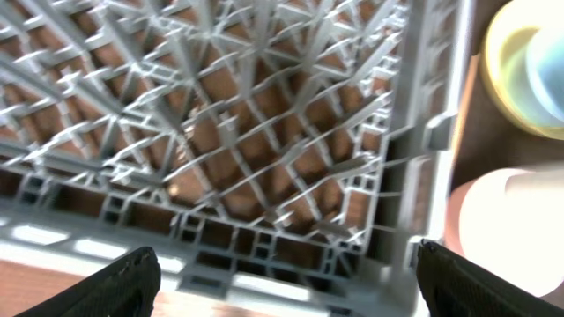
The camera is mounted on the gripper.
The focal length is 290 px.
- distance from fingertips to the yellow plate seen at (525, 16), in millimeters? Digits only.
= 441
